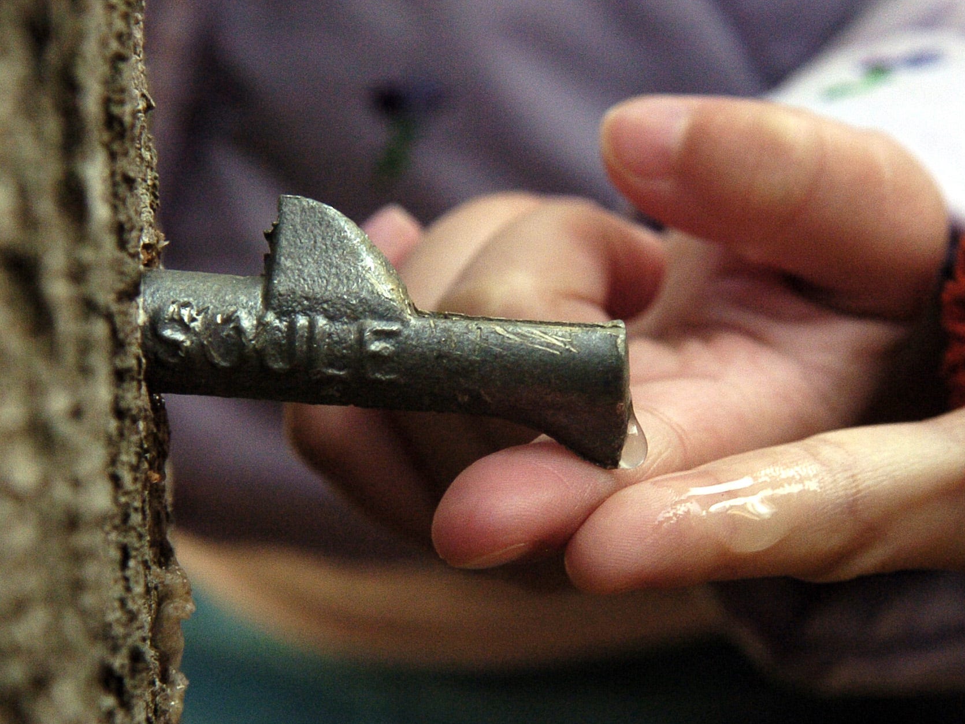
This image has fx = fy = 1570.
closer to camera: the spot at pixel (370, 297) or the spot at pixel (91, 367)?
A) the spot at pixel (91, 367)
B) the spot at pixel (370, 297)
A) the spot at pixel (91, 367)
How far is the spot at pixel (195, 374) to the dark metal fitting at (377, 342)?
0.02 meters.
Depth of the dark metal fitting from the viewer?
A) 0.84 meters
B) 0.19 meters
C) 0.40 meters
B) 0.19 meters
How far does the camera sit from the spot at pixel (781, 145)?
A) 0.12 meters
B) 0.08 meters
C) 0.25 meters
D) 0.17 meters
C) 0.25 meters
How far does the spot at pixel (195, 374) lie from the point of view of this shot?
A) 0.28 meters
B) 0.18 meters
B) 0.18 meters
